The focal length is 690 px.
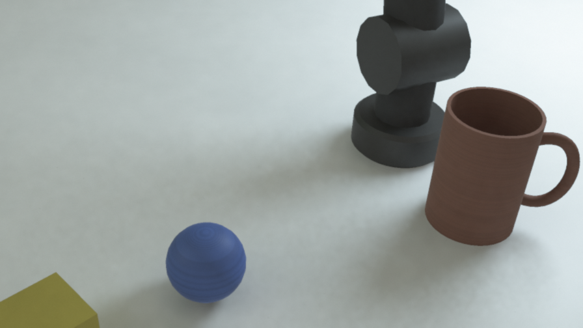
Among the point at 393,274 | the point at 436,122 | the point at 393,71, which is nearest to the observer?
the point at 393,274

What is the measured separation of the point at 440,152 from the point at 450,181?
0.02 m

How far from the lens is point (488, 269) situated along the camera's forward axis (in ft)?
1.77

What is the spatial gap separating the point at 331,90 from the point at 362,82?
4.0cm

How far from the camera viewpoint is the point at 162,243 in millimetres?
546

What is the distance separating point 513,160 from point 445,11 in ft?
0.53

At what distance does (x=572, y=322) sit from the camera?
500 millimetres

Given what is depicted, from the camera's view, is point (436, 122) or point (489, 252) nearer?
point (489, 252)

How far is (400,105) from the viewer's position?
62.2cm

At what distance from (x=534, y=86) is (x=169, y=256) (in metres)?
0.50

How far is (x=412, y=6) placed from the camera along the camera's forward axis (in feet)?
1.88

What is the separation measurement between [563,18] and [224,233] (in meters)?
0.67

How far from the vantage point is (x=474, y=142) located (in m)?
0.51

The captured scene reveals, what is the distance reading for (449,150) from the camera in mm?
532

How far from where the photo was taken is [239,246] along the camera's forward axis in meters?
0.48

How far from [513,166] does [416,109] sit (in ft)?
0.43

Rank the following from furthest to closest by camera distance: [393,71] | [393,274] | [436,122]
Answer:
[436,122] → [393,71] → [393,274]

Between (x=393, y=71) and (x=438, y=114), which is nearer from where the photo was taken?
(x=393, y=71)

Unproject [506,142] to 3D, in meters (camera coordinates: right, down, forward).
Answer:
(0.156, -0.016, 0.501)

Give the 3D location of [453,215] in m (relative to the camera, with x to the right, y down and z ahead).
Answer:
(0.129, 0.041, 0.553)

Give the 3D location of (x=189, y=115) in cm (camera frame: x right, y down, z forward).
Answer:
(-10.3, -4.9, 69.9)

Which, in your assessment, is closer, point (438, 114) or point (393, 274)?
point (393, 274)

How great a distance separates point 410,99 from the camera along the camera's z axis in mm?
617
